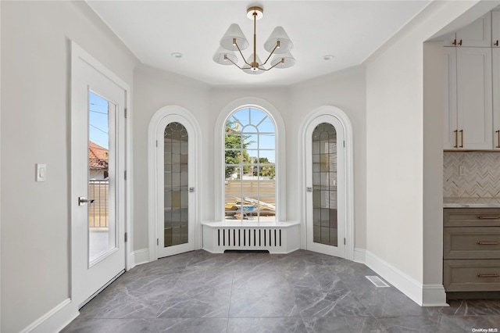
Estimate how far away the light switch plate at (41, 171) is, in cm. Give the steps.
Edge pixels: (41, 163), (40, 181)
Real span ≈ 12.2 cm
Span in pixels = √((41 - 40)² + (181 - 163)²) = 18 px
Focal length ≈ 270 px
Depth = focal length · real span / span in pixels = 270 · 12.2 / 18 = 183.0 cm
